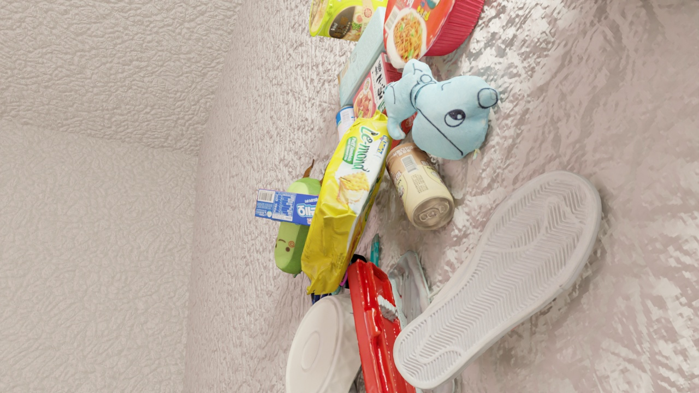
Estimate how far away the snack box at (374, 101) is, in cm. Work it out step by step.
Opposite edges: (383, 52), (405, 135)
Physical span: about 13.5 cm
Span in pixels = sqrt((405 - 383)^2 + (135 - 52)^2) = 86 px
Focal length: about 500 px
Depth = focal length * physical span / span in pixels = 500 * 13.5 / 86 = 78.5 cm
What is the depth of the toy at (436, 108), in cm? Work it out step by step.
Opposite edges: (383, 91), (488, 128)
Physical span: about 13.5 cm
Span in pixels = sqrt((488 - 383)^2 + (128 - 91)^2) = 111 px
Depth = focal length * physical span / span in pixels = 500 * 13.5 / 111 = 60.8 cm
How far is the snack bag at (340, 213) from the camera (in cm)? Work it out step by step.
Opposite edges: (378, 111), (312, 294)
Physical span: about 26.8 cm
Span in pixels = sqrt((378 - 312)^2 + (294 - 111)^2) = 195 px
Depth = focal length * physical span / span in pixels = 500 * 26.8 / 195 = 68.7 cm
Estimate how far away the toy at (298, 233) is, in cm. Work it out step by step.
Opposite edges: (313, 160), (286, 273)
Physical span: about 22.9 cm
Span in pixels = sqrt((313 - 286)^2 + (273 - 160)^2) = 116 px
Depth = focal length * physical span / span in pixels = 500 * 22.9 / 116 = 98.7 cm
